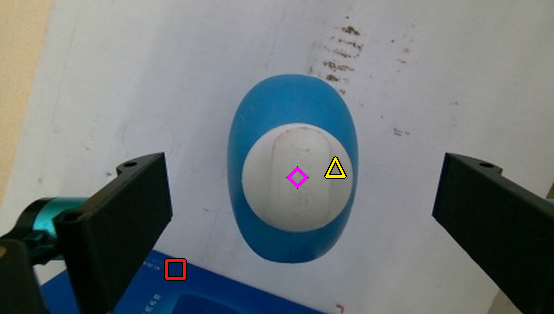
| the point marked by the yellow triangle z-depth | 3.0 in. |
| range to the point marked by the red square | 10.6 in. |
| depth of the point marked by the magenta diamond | 2.9 in. |
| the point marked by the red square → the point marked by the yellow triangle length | 9.8 in. |
